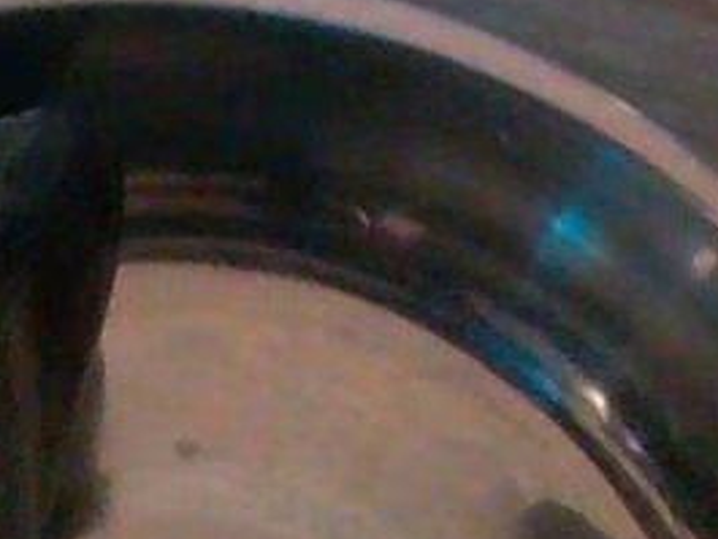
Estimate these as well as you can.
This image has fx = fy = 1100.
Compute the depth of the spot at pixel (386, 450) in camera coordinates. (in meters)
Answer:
~0.118 m.
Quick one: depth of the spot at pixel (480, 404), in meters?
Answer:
~0.121 m.
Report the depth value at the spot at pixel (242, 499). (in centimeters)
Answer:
~11.2 cm.
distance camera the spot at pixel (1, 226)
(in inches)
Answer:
~2.9 in.
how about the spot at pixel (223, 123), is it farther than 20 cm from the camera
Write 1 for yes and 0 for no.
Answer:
0
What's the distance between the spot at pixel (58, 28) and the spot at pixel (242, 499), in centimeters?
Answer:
~5.0 cm.
